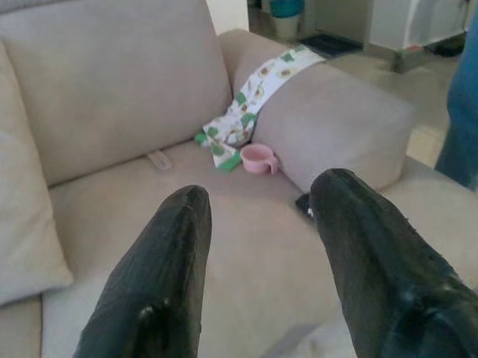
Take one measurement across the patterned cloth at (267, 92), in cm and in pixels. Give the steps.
Actual size ≈ 38.6 cm
Opposite edges: (213, 155), (308, 47)
Size in pixels = √((308 − 213)² + (155 − 47)²) = 144 px
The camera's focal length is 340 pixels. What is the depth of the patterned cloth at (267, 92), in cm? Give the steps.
Depth = focal length × actual size ÷ size in pixels = 340 × 38.6 ÷ 144 = 91.1 cm
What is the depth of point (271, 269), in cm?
61.3
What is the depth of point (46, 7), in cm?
77.9
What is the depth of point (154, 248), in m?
0.067
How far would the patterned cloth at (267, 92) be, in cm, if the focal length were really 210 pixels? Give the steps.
Depth = focal length × actual size ÷ size in pixels = 210 × 38.6 ÷ 144 = 56.3 cm
